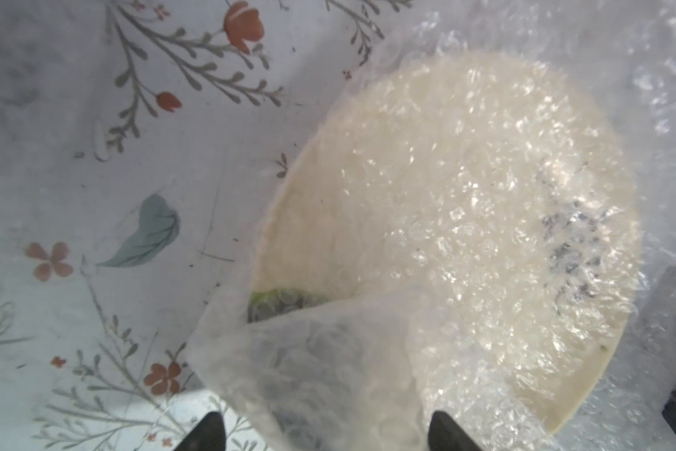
Does reaching the bubble wrap seen at (476, 239) mean moving the hand left or right? Tell me briefly.

Right!

How far forward, along the gripper's axis, is the bubble wrap seen at (476, 239) from the tips of the jaws? Report lengths in millimeters. Tell me briefly.

Something like 42 mm.

